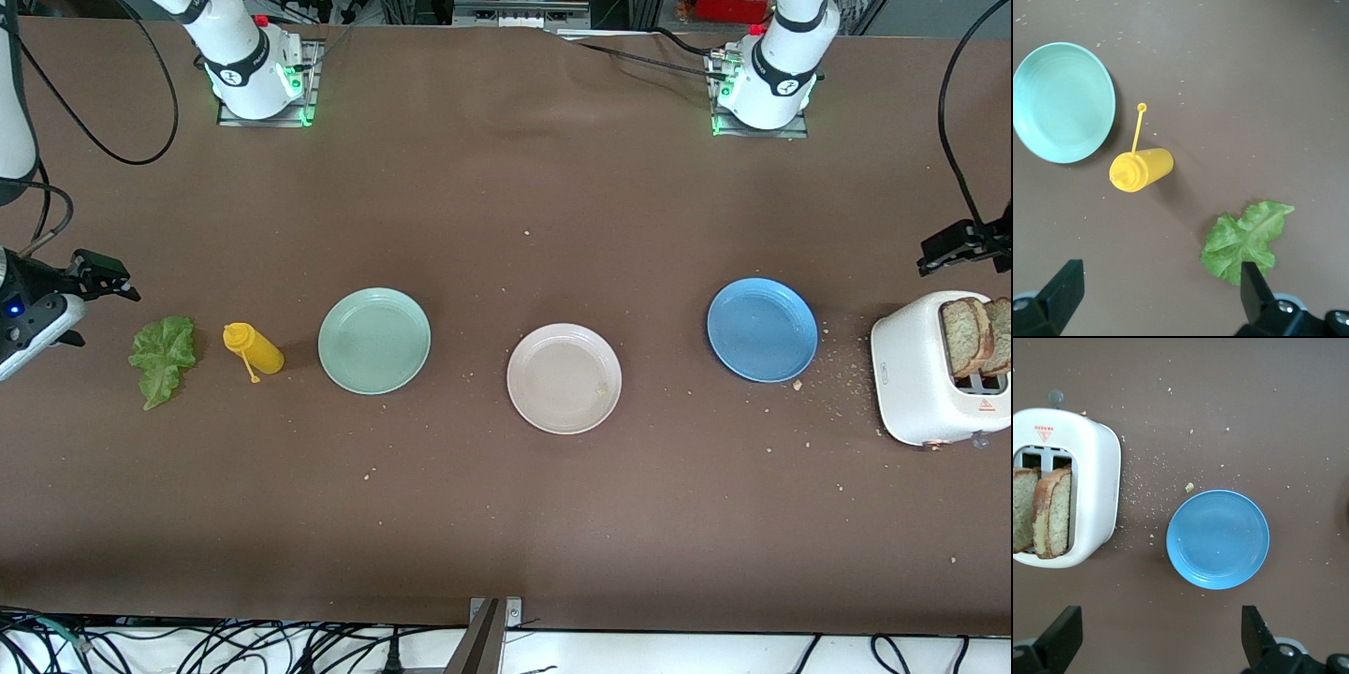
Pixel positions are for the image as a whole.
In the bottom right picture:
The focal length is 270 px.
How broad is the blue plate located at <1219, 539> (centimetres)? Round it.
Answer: 20 centimetres
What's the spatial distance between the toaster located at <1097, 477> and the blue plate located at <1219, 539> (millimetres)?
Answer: 272 millimetres
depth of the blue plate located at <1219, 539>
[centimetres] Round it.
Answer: 54 centimetres
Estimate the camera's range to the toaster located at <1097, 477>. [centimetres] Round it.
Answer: 38 centimetres
